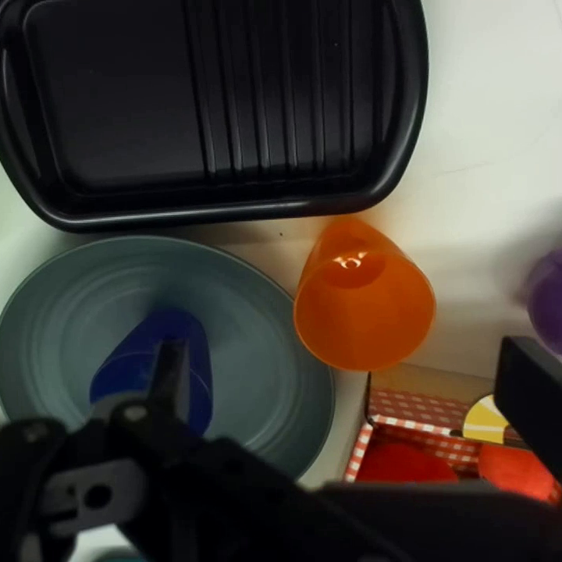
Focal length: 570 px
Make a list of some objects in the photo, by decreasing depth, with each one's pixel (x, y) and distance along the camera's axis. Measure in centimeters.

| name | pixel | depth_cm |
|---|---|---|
| red toy | [383, 462] | 40.9 |
| orange plastic cup | [361, 304] | 38.3 |
| red checkered box | [426, 409] | 34.1 |

